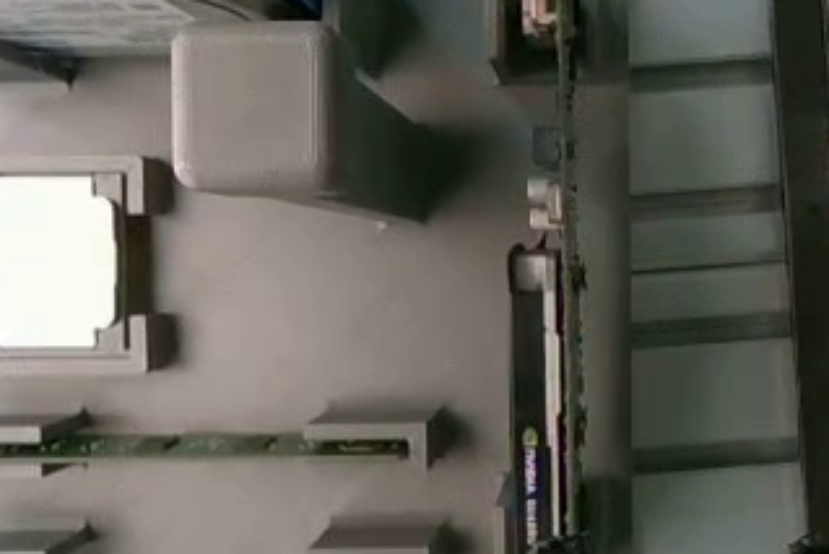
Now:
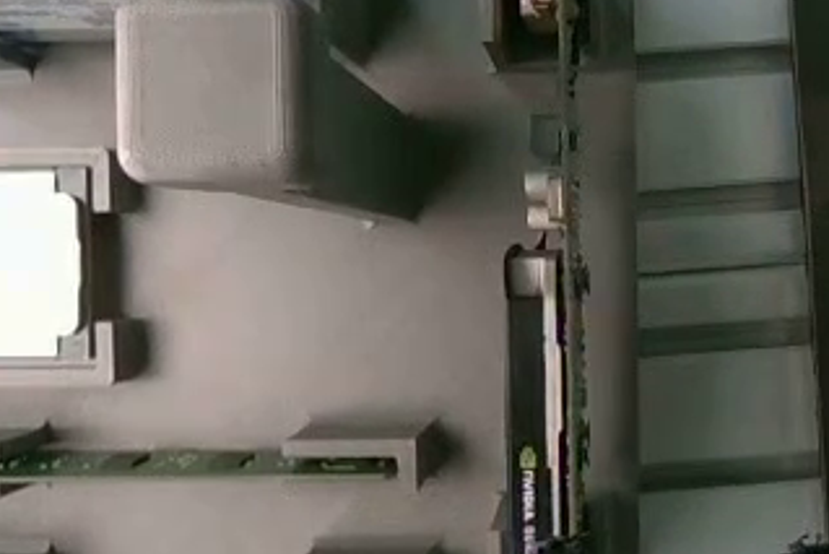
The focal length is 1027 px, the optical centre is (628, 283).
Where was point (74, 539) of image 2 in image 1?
[108, 517]
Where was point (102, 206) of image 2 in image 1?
[136, 209]
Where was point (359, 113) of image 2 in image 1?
[377, 124]
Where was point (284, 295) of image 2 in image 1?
[304, 290]
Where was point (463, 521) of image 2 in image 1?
[470, 499]
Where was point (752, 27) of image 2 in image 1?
[737, 42]
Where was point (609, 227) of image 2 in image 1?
[605, 227]
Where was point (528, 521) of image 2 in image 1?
[530, 495]
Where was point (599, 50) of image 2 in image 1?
[594, 65]
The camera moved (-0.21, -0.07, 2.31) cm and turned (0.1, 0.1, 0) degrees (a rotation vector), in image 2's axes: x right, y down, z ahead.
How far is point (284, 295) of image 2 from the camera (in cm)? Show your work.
Match in image 1: (304, 290)
Lens distortion: small
Without the rotation = (304, 290) rotated by (-0.1, -0.1, 0) degrees = (302, 292)
Shift in x = 302 - 284 = 18 px
Pixels from centre = 302 - 628 = -326 px
Depth = (focal length · move right - pixels from centre · move ahead) / shift = (1027 · (-0.21) - (-326) · 2.31) / 18 = (-215.67 - (-753.06)) / 18 = 537.39 / 18 = 29.9 cm
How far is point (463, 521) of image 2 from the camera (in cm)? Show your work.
Match in image 1: (470, 499)
Lens distortion: small
Without the rotation = (470, 499) rotated by (-0.1, -0.1, 0) degrees = (468, 501)
Shift in y = 501 - 521 = -20 px
Pixels from centre = 501 - 283 = 218 px
Depth = (focal length · move down - pixels from centre · move ahead) / shift = (1027 · (-0.07) - 218 · 2.31) / (-20) = (-71.89 - 503.58) / (-20) = -575.47 / (-20) = 28.8 cm
